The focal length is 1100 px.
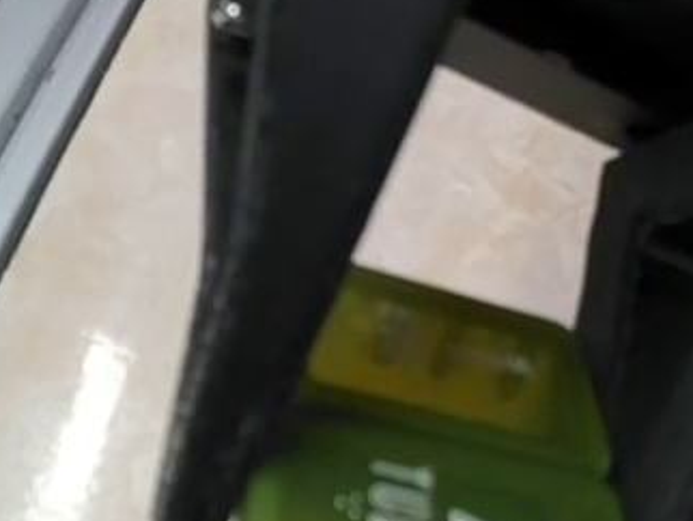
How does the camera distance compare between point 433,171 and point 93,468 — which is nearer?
point 93,468

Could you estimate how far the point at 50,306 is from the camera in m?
0.272

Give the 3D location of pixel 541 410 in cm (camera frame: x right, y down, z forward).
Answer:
(2.2, 1.7, 12.2)

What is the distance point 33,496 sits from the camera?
0.793 ft

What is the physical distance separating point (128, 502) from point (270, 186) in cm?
16.4

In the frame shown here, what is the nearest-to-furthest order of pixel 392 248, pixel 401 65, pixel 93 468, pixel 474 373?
1. pixel 401 65
2. pixel 474 373
3. pixel 93 468
4. pixel 392 248

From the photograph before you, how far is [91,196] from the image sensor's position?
294mm

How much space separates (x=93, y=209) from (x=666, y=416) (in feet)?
0.685

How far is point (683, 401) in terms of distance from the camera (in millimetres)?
110

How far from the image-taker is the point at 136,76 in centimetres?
32.3

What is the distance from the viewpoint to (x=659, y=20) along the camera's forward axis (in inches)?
5.19

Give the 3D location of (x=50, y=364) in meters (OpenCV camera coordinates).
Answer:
(-0.072, 0.025, 0.262)

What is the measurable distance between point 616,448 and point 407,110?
0.048 meters

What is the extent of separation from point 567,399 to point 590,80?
0.045 metres

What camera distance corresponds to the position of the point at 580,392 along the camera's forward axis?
0.417 ft

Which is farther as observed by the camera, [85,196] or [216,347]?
[85,196]

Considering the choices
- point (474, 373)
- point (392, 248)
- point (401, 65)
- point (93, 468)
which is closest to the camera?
point (401, 65)

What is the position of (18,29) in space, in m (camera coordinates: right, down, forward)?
(-0.102, -0.072, 0.331)

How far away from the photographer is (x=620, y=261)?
142mm

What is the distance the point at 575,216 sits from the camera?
300mm

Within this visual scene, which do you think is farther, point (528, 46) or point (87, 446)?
point (87, 446)
